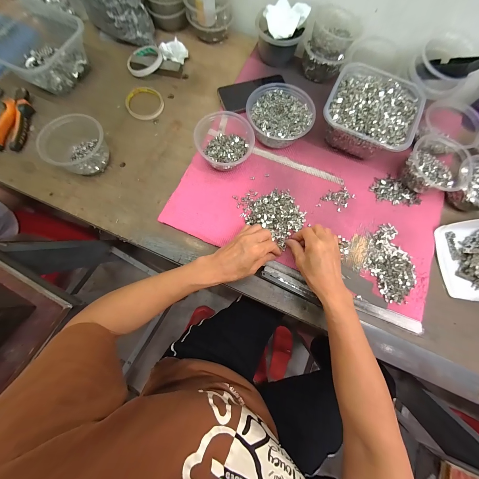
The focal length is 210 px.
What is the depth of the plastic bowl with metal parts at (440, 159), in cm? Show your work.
Opposite edges: (400, 170), (472, 170)
Actual size ~ 14.5 cm
Size in pixels = 472 - 400 = 72 px
Depth = focal length * actual size / size in pixels = 210 * 14.5 / 72 = 42.3 cm
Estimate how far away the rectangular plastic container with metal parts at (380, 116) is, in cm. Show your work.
Opposite edges: (328, 97), (416, 132)
Actual size ~ 20.0 cm
Size in pixels = sqrt((416 - 328)**2 + (132 - 97)**2) = 95 px
Depth = focal length * actual size / size in pixels = 210 * 20.0 / 95 = 44.2 cm
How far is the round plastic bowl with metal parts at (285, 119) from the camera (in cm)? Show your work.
Opposite edges: (246, 114), (315, 114)
Actual size ~ 14.9 cm
Size in pixels = 315 - 246 = 69 px
Depth = focal length * actual size / size in pixels = 210 * 14.9 / 69 = 45.3 cm
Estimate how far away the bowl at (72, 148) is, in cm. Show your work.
Opposite edges: (35, 145), (107, 145)
Actual size ~ 14.4 cm
Size in pixels = 107 - 35 = 72 px
Depth = focal length * actual size / size in pixels = 210 * 14.4 / 72 = 42.0 cm
